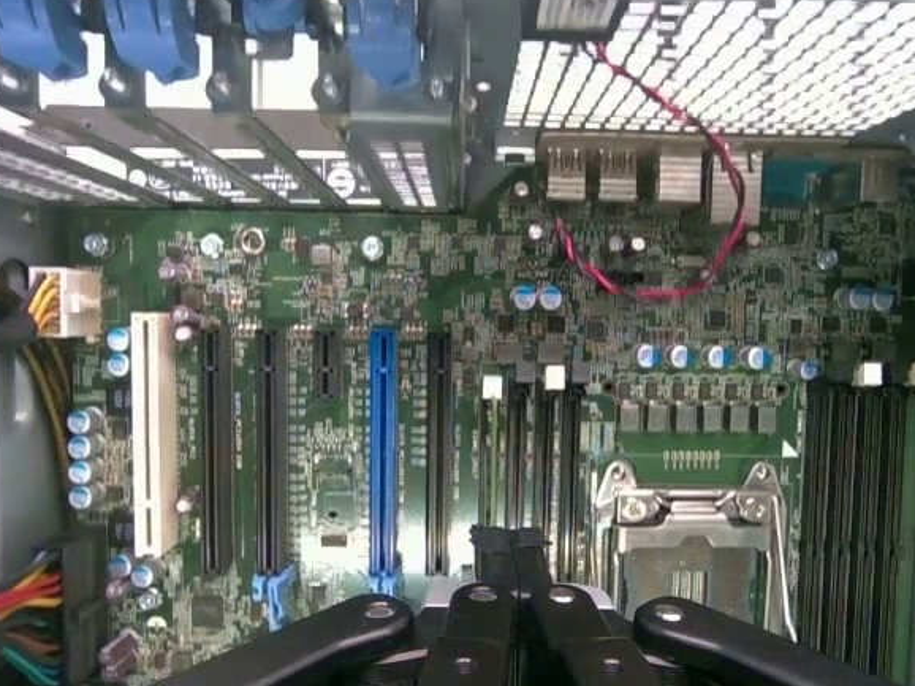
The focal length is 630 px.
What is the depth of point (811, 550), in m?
0.23
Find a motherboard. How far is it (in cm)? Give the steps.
Position in the image: (394, 381)
Edge pixels: (87, 450), (906, 380)
Span in the image = √((906 - 87)² + (450 - 380)²) = 822 px
Actual span ≈ 29.5 cm
Depth = focal length × actual span / span in the image = 630 × 29.5 / 822 = 22.6 cm
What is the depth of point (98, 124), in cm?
13.3
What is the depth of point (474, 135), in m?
0.20
